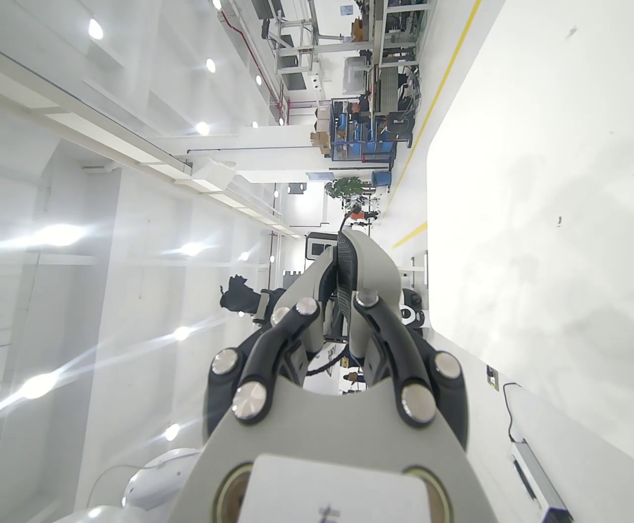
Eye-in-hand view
Operator: Which of pixel (401, 193) or pixel (591, 221) is the shorter distance from the camera? Answer in a sentence.
Robot: That would be pixel (591, 221).
Operator: Which of pixel (401, 204) or pixel (423, 86) is the shorter distance from the camera? Answer in a sentence.
Robot: That would be pixel (423, 86).
Operator: Which of pixel (431, 55) or pixel (227, 221) is the shorter distance from the camera? Answer in a sentence.
Robot: That would be pixel (431, 55).
Operator: Quick one: depth of pixel (74, 244)? Tell me briefly.
Robot: 361 centimetres from the camera.
